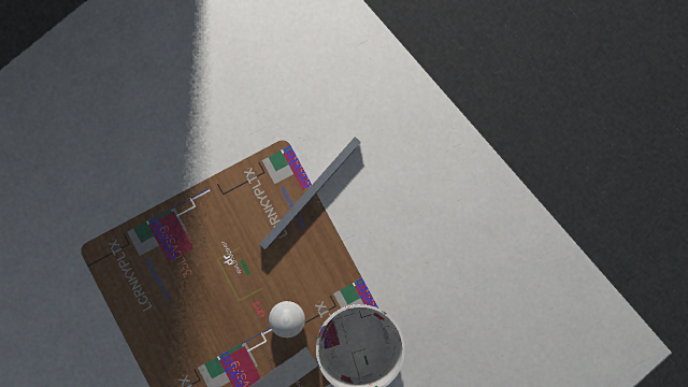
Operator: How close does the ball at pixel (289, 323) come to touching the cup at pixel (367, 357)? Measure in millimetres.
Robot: 20
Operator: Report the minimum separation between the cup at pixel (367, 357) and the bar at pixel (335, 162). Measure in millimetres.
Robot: 104
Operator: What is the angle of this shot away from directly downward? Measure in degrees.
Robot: 6
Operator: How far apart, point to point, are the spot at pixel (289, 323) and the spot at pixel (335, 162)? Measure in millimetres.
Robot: 184
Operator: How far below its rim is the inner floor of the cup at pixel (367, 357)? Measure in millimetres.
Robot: 89
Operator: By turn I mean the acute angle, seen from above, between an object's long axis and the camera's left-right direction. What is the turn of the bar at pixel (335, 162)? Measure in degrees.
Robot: 49
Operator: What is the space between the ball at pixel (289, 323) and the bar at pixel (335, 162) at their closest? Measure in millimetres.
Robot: 60
